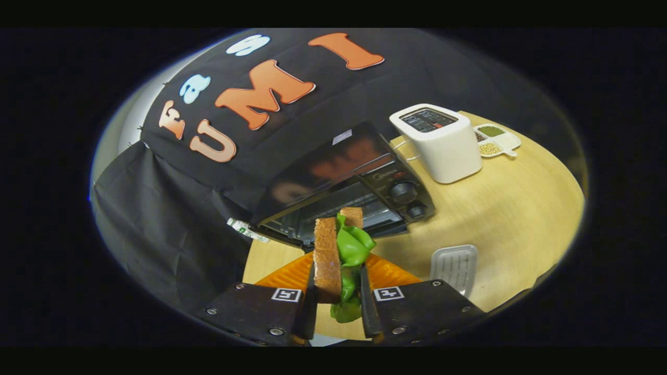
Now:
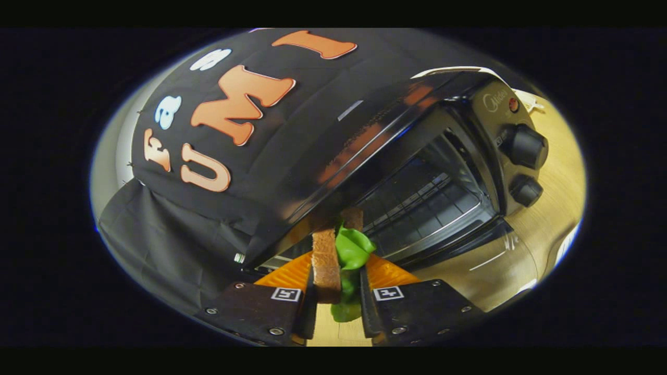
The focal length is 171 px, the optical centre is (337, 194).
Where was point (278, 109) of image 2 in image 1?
[293, 107]
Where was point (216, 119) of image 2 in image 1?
[238, 105]
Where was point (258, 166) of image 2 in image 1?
[263, 148]
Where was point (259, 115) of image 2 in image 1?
[276, 109]
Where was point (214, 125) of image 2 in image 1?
[235, 109]
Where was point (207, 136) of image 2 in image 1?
[226, 116]
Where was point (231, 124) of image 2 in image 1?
[250, 111]
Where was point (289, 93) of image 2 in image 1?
[307, 95]
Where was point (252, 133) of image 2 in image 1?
[267, 121]
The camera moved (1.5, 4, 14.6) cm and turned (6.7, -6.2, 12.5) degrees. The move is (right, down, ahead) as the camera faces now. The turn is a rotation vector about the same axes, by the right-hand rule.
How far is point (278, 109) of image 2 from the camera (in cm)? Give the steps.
Same point in image 1: (293, 107)
Lens distortion: too large to triangulate
Estimated depth ≈ 45.3 cm
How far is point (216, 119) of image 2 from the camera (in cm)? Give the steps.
Same point in image 1: (238, 105)
Lens distortion: too large to triangulate
Estimated depth ≈ 42.0 cm
